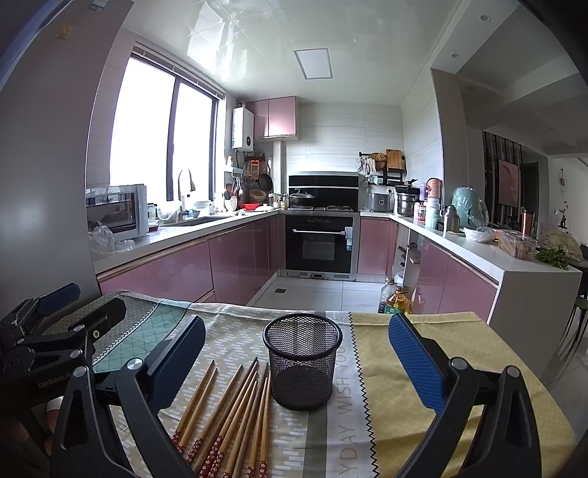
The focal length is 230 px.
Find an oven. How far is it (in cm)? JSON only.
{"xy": [321, 241], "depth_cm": 247.5}
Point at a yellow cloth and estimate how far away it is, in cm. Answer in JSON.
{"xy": [401, 420], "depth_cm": 19.1}
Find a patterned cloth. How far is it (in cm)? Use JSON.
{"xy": [372, 422], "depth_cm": 19.8}
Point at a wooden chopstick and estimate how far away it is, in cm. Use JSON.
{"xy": [194, 399], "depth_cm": 22.9}
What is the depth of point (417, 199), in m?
1.839
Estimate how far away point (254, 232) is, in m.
1.911
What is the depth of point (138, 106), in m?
1.075
